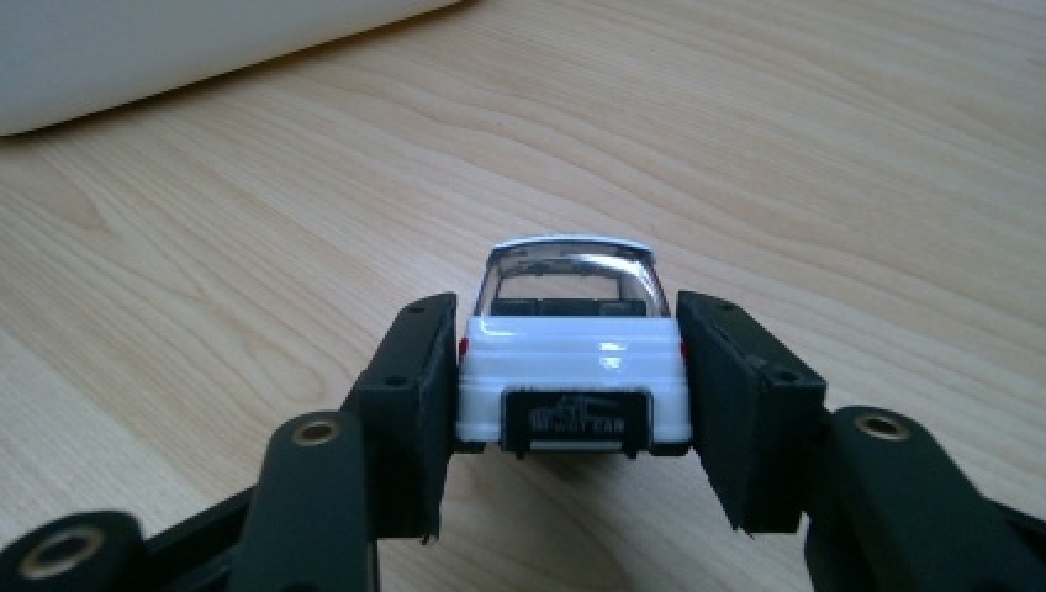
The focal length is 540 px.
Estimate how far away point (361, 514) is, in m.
0.05
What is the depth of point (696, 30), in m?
0.26
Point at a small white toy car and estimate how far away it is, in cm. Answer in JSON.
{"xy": [571, 383], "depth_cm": 8.3}
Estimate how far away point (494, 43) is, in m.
0.25
